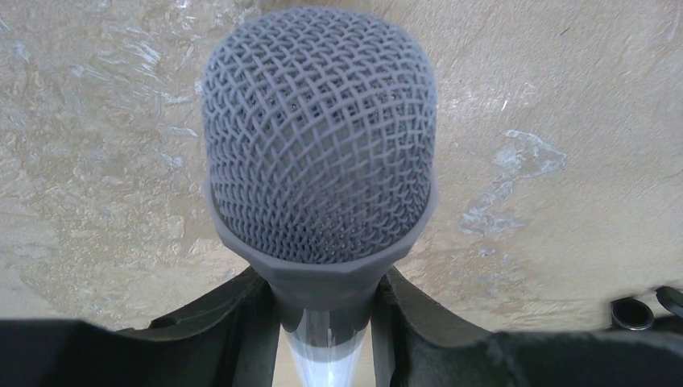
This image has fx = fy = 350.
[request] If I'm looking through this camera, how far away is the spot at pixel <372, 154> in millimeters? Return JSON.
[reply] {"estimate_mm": 68}
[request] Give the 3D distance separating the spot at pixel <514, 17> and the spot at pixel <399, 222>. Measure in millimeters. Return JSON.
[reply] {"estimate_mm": 75}
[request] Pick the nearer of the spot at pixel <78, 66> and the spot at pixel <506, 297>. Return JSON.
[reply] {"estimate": "spot at pixel <78, 66>"}
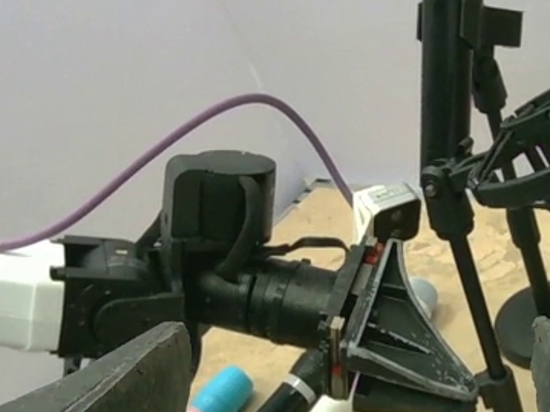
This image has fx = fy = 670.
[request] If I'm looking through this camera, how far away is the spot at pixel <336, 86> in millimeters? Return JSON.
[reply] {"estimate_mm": 944}
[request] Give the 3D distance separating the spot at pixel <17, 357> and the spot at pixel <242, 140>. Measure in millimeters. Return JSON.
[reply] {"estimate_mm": 439}
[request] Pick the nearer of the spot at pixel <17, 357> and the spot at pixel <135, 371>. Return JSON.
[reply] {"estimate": "spot at pixel <135, 371>"}
